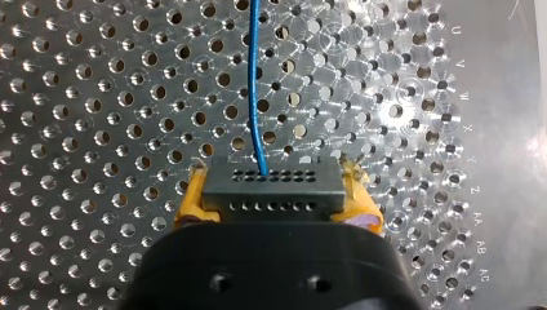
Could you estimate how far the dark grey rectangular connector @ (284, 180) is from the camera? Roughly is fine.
~123 millimetres
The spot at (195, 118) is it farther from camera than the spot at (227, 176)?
yes
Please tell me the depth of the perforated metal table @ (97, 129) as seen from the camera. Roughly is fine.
~237 millimetres
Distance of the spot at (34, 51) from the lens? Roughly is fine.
~229 millimetres
